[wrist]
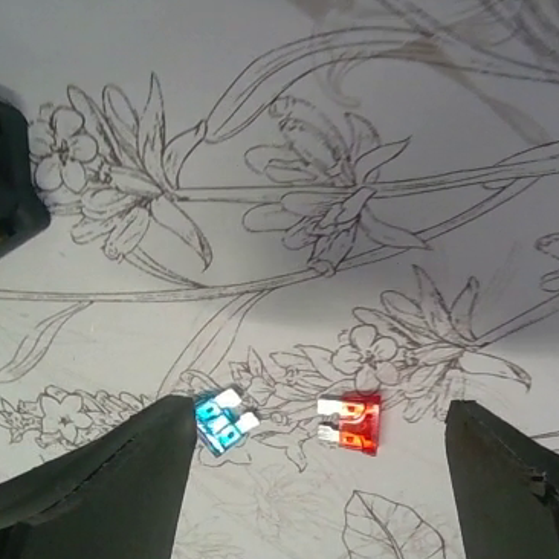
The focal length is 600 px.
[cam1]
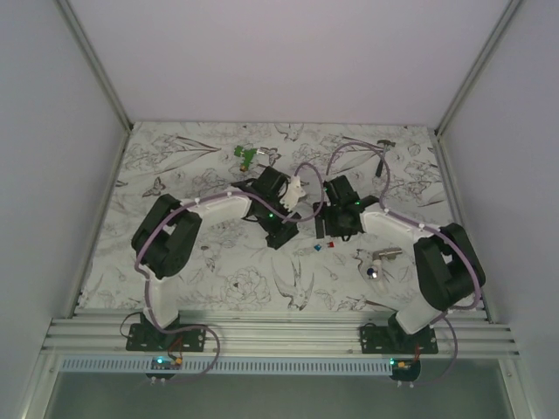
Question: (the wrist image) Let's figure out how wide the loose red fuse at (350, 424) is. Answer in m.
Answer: 0.019 m

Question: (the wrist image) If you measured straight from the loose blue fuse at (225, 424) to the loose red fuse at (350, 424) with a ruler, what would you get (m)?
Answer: 0.039 m

